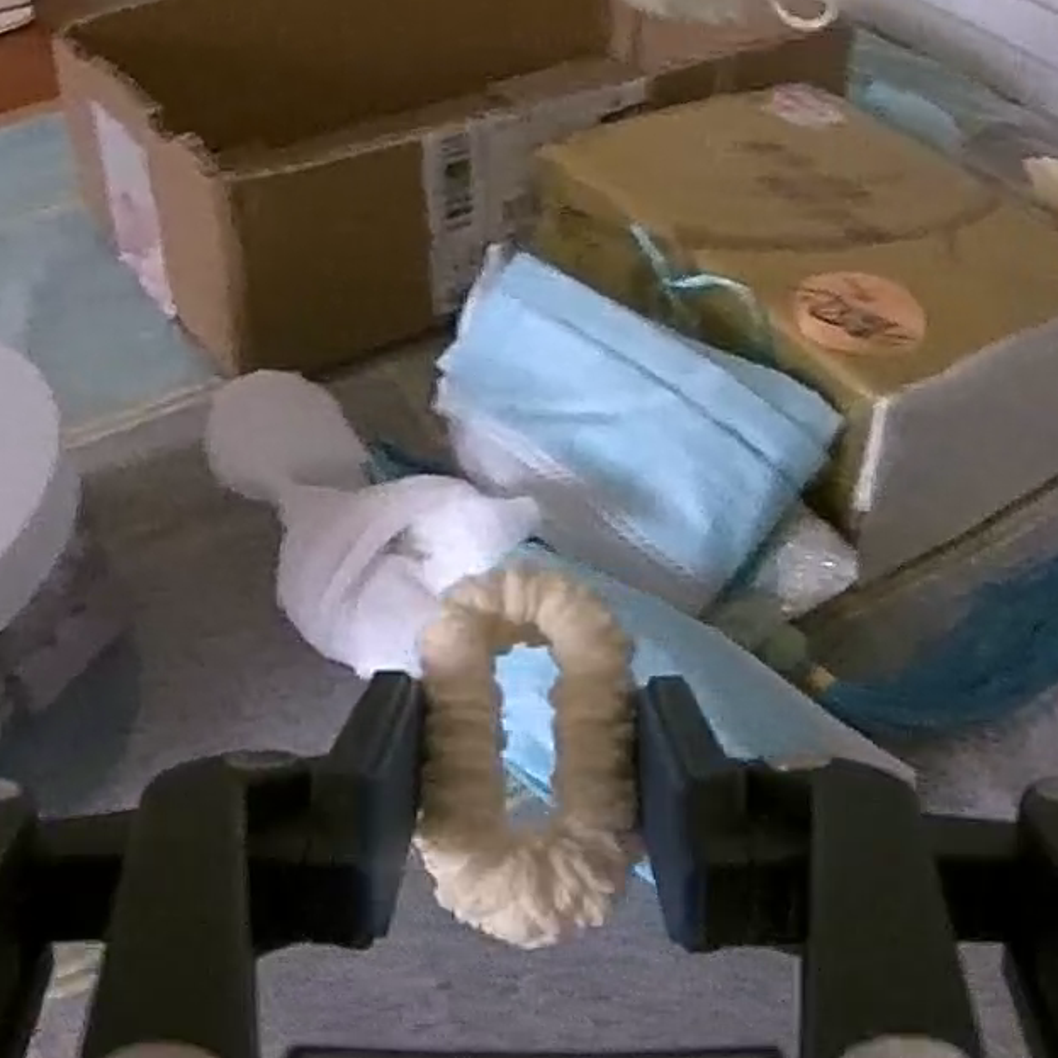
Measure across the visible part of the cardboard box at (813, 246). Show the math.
Real span ~ 14.2 cm
Edge pixels: (677, 111), (1050, 480)
Span in the image = sqrt((1050 - 677)**2 + (480 - 111)**2) = 525 px
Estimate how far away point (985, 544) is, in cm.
30.0
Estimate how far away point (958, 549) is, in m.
0.298
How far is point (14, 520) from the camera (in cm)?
21.0
